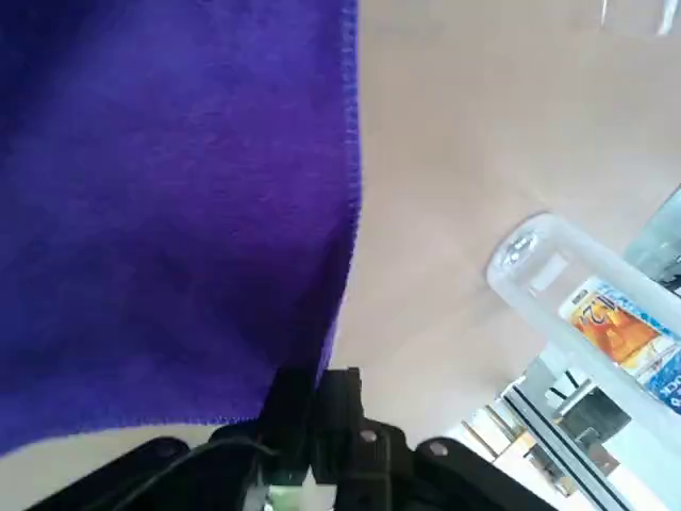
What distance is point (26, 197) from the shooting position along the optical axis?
137mm

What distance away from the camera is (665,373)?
0.890 feet

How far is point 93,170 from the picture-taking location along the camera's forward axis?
5.54 inches

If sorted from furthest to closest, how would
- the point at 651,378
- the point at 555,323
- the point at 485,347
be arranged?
the point at 485,347, the point at 555,323, the point at 651,378

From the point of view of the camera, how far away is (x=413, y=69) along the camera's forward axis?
186 millimetres

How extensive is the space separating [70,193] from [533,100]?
247 mm

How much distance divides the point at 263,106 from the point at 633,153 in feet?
1.255

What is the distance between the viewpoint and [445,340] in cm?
44.2

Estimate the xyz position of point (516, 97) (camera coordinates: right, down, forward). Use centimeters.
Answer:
(10.0, -9.4, 23.7)

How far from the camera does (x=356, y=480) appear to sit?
8.5 centimetres

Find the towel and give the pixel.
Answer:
(160, 193)

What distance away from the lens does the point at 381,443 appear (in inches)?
3.95

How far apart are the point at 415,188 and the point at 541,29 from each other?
0.340 feet

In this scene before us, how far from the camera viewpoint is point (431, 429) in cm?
70.5

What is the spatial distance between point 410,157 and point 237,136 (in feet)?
0.339

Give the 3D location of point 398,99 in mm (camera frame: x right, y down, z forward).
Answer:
(26, -75, 193)

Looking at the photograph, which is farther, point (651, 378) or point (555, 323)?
point (555, 323)

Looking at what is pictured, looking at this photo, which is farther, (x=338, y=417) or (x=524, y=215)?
(x=524, y=215)
